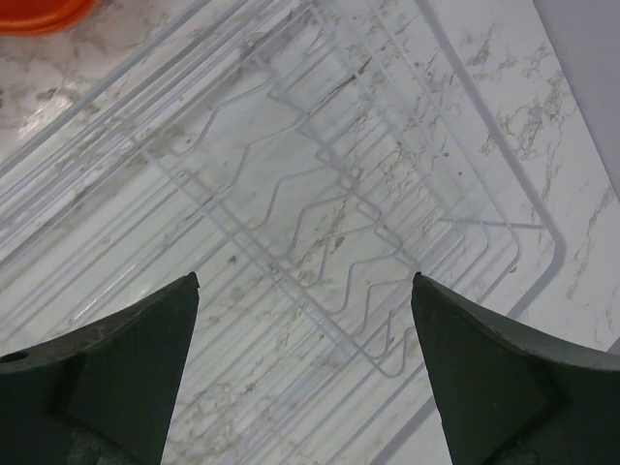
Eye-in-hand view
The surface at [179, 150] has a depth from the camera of 30 cm.
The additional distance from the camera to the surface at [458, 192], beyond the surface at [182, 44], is 11 cm.
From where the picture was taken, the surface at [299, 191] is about 34 cm away.
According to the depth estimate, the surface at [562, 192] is 45 cm from the camera.
